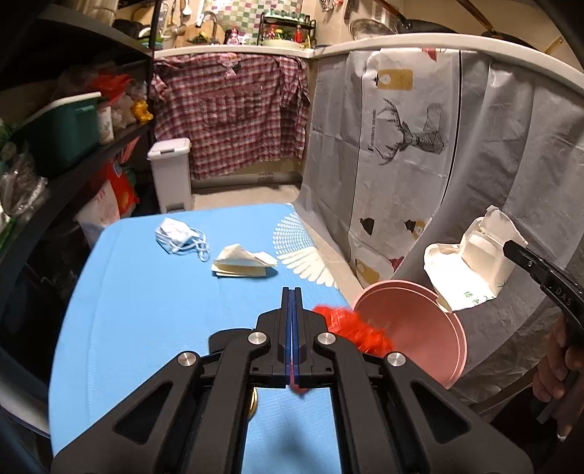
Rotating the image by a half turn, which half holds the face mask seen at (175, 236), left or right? right
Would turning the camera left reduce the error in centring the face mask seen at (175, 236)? yes
